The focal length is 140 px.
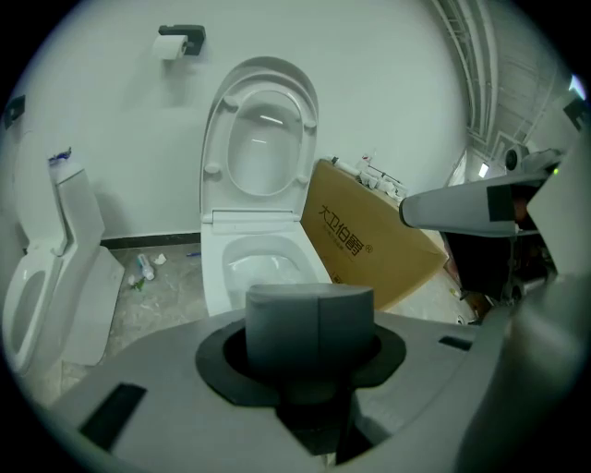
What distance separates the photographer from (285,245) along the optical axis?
20.83 inches

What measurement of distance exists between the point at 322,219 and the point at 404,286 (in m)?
0.529

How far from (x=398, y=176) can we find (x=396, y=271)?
4.074 feet

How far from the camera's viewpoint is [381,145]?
0.858 metres

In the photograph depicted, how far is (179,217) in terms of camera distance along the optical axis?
67.4 centimetres

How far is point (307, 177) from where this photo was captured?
0.493 m

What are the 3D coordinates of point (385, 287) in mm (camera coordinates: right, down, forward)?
(363, 213, 496)

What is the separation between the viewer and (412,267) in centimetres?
40.2

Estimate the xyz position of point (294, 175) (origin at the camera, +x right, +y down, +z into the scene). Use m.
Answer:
(-0.009, -0.211, 0.468)

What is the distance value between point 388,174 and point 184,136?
149.8cm

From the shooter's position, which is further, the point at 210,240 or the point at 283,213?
the point at 283,213

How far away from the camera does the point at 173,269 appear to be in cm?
65.5

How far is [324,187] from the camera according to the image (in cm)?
76.6

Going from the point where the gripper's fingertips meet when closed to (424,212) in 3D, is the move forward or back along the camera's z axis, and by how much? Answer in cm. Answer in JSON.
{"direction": "back", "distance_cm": 3.5}

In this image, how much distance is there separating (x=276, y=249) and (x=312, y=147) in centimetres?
40.8

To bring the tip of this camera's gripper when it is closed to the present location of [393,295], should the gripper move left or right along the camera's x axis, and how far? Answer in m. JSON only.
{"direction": "right", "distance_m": 0.379}

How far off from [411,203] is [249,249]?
505 millimetres

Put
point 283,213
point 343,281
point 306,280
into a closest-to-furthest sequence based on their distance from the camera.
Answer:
point 306,280 < point 283,213 < point 343,281

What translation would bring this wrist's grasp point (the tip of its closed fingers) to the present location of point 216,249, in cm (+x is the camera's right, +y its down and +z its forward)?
(-24.2, -1.2, 26.3)

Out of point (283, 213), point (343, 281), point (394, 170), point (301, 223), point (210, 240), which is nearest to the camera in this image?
point (210, 240)

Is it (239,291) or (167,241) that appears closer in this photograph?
(239,291)

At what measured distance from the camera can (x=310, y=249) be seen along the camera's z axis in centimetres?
49.8

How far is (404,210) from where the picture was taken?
0.286ft

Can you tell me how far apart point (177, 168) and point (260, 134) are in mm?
465

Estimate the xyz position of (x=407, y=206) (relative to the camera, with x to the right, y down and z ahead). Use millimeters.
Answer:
(81, -21, 85)

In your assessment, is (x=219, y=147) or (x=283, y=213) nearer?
(x=219, y=147)

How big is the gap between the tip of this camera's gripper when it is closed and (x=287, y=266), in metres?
0.464
